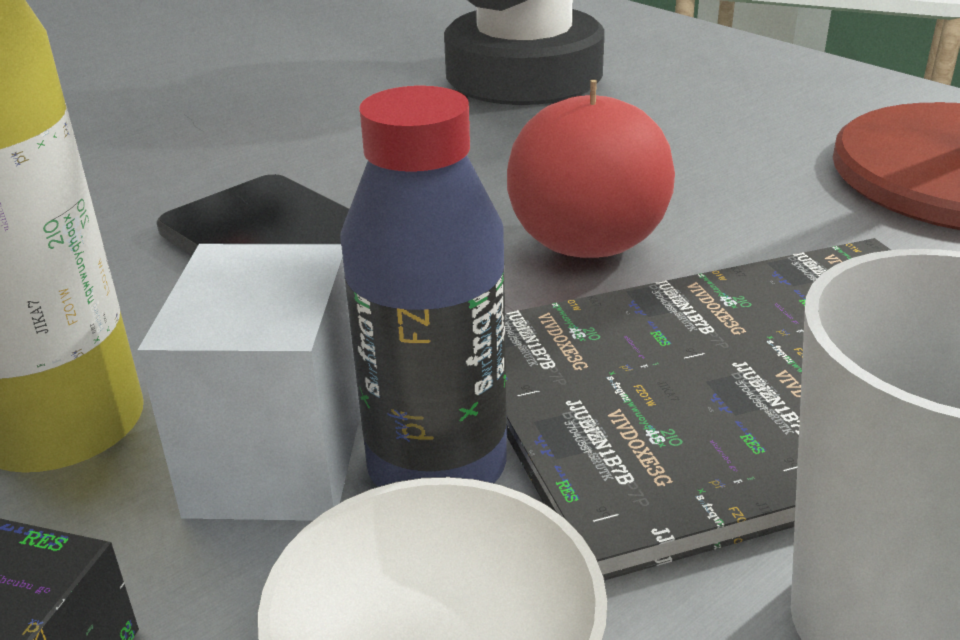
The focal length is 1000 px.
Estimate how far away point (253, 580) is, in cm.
29.9
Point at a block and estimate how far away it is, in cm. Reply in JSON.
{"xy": [255, 381], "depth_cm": 29.0}
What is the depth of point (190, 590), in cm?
29.6
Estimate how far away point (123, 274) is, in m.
0.454
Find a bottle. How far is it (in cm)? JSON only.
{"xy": [426, 294], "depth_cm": 28.0}
